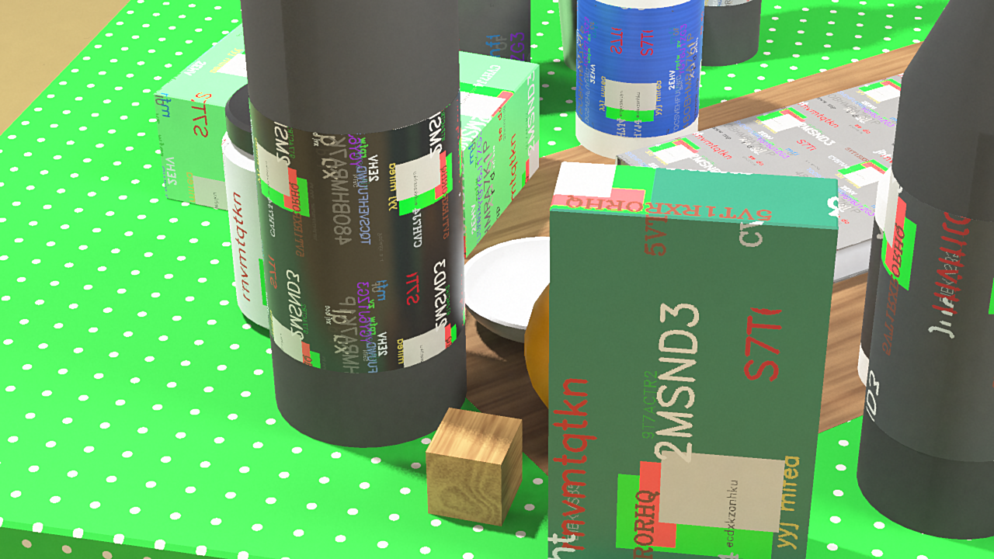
Prompt: The block at <474, 466> is how far from the box at <686, 360>?
[A] 22 cm
[B] 12 cm
[C] 6 cm
Response: [B]

Prompt: Which one is closer up, the block at <474, 466> or the point at <459, 9>?
[A] the block at <474, 466>
[B] the point at <459, 9>
Response: [A]

Prompt: What's the depth to the box at <686, 360>?
[A] 234 cm
[B] 69 cm
[C] 431 cm
[D] 127 cm
Response: [B]

Prompt: Say how far the point at <648, 537> is from the point at <352, 167>.
[A] 19 cm
[B] 9 cm
Response: [A]

Prompt: the point at <556, 505> further from lens than the point at <676, 33>
[A] Yes
[B] No
Response: [B]

Prompt: Now find how far the point at <676, 33> is from the point at <459, 9>.
[A] 7 cm
[B] 13 cm
Response: [B]

